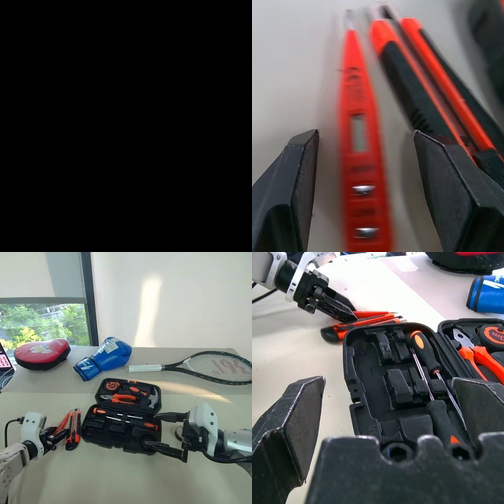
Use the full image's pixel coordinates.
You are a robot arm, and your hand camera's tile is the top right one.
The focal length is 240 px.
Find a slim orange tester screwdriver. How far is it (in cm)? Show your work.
Location: (357, 155)
Edge pixels: (339, 145), (380, 140)
Span in the image = sqrt((380 - 339)^2 + (145 - 140)^2) = 41 px
Actual span: about 1.6 cm
Distance = focal length * actual span / span in the image = 240 * 1.6 / 41 = 9.4 cm
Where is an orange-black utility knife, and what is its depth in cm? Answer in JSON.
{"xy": [427, 101], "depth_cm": 10.3}
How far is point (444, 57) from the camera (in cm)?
13.1
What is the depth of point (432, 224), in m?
0.092
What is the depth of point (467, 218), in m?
0.062
